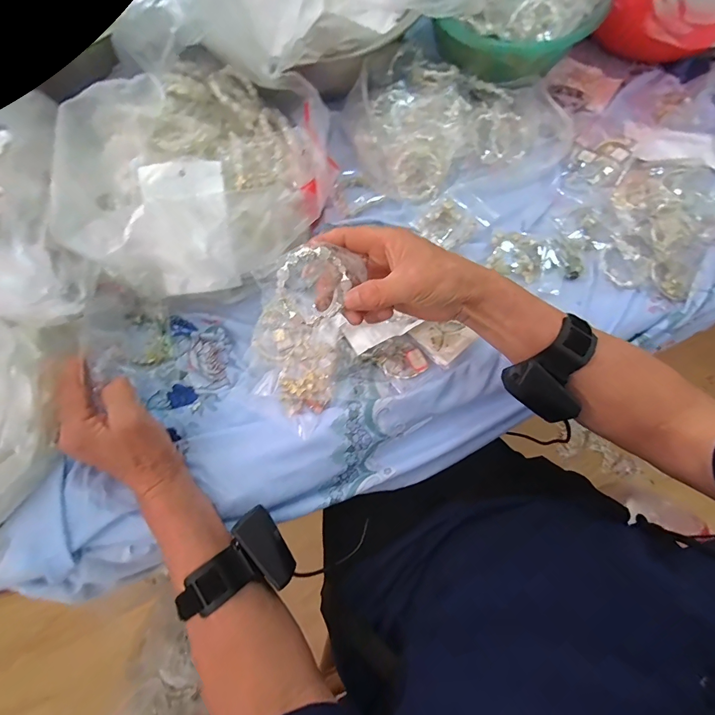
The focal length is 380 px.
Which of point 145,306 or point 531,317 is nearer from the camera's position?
point 531,317

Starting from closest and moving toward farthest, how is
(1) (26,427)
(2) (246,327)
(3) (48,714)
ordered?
(1) (26,427), (2) (246,327), (3) (48,714)

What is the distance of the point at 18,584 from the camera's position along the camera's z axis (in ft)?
1.081

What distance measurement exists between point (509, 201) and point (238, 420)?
416mm

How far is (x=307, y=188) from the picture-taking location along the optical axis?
405 millimetres

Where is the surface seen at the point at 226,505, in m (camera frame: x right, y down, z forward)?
(-0.130, 0.147, 0.375)

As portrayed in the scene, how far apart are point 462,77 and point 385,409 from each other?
1.415ft

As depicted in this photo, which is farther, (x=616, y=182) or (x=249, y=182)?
(x=616, y=182)

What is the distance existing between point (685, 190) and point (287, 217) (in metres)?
0.479

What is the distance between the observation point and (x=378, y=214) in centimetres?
46.7

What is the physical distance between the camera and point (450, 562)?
37.0 cm

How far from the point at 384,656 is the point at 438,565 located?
0.095 meters

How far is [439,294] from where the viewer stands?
299 mm

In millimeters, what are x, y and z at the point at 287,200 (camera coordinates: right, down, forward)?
(-74, -165, 399)

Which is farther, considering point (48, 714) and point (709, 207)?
point (48, 714)

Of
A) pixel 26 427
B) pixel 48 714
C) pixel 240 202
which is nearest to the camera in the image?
pixel 26 427

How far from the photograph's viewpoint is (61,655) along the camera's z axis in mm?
1164

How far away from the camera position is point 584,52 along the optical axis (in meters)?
0.570

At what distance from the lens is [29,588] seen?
1.096 ft

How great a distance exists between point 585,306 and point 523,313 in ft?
0.530

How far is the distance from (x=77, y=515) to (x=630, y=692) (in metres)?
0.409

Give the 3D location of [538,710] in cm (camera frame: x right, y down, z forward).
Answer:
(9.1, 17.7, 18.9)

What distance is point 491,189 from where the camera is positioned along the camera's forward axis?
479 mm
